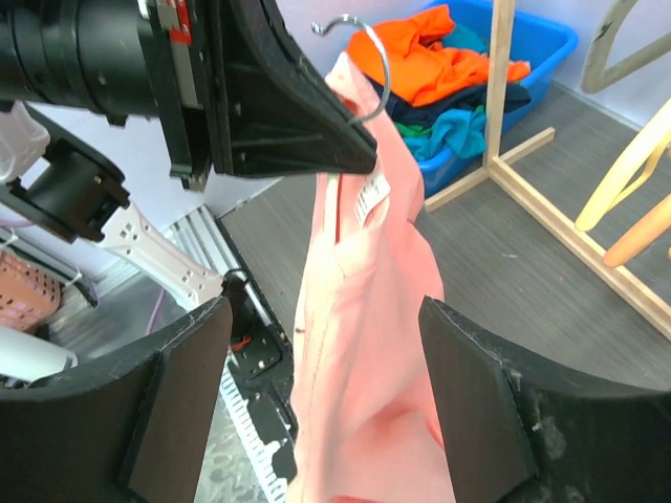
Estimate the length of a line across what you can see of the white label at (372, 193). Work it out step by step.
Real span ≈ 2.6 cm
Endpoints: (356, 214), (385, 178)
Span in pixels = √((385 - 356)² + (214 - 178)²) = 46 px
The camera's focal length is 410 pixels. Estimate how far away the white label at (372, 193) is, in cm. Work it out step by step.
Depth = focal length × real span / span in pixels = 410 × 2.6 / 46 = 23.2 cm
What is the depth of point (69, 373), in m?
0.080
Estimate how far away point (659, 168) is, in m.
0.668
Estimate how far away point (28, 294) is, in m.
0.794
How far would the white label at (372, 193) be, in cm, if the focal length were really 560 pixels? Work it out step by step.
Depth = focal length × real span / span in pixels = 560 × 2.6 / 46 = 31.7 cm
